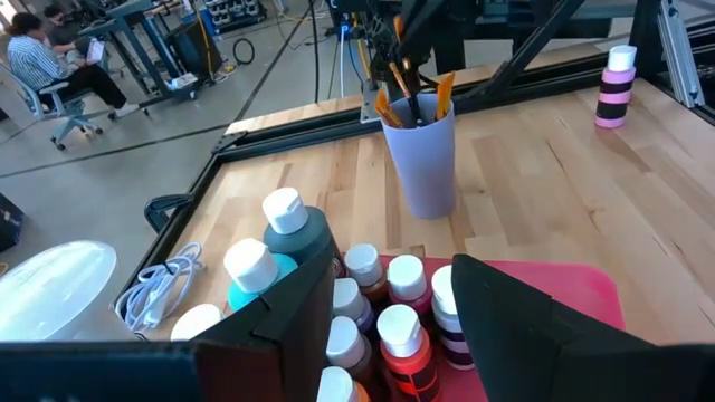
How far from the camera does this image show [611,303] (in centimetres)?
24.4

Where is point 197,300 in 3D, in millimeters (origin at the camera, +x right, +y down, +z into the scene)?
(-197, 116, 433)

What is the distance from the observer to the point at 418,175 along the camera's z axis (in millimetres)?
403

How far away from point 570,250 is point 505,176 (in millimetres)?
135

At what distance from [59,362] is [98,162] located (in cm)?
403.8

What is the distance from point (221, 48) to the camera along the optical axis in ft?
15.863

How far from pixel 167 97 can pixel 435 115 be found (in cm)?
433.1

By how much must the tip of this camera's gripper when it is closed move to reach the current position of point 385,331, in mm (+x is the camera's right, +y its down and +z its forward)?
(6, 61, 117)

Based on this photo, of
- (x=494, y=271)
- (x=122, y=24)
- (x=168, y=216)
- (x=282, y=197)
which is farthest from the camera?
(x=122, y=24)

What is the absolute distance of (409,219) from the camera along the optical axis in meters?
0.447

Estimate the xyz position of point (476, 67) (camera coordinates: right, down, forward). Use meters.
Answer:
(0.228, -0.270, 0.710)

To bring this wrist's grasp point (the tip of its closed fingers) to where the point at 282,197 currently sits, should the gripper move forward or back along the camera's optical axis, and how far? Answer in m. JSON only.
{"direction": "forward", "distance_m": 0.147}

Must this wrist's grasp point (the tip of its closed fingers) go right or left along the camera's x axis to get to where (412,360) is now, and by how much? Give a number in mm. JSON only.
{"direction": "right", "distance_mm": 24}

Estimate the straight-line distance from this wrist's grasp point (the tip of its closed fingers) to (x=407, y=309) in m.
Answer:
0.136

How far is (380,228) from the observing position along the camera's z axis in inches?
17.61

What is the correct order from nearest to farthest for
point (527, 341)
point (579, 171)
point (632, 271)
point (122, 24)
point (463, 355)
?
1. point (527, 341)
2. point (463, 355)
3. point (632, 271)
4. point (579, 171)
5. point (122, 24)

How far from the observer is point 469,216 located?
0.424 metres

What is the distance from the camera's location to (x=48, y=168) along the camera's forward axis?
3.512m

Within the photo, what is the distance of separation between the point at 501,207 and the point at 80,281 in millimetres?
399

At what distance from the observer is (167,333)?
1.324ft

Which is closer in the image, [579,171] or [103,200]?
[579,171]

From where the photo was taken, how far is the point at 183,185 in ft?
8.344

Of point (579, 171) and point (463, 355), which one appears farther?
point (579, 171)

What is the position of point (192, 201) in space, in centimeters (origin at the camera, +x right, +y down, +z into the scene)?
(-27.4, -0.5, 58.8)

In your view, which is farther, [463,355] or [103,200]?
[103,200]

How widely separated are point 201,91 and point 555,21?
14.084 feet

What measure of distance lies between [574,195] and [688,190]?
10.5 cm
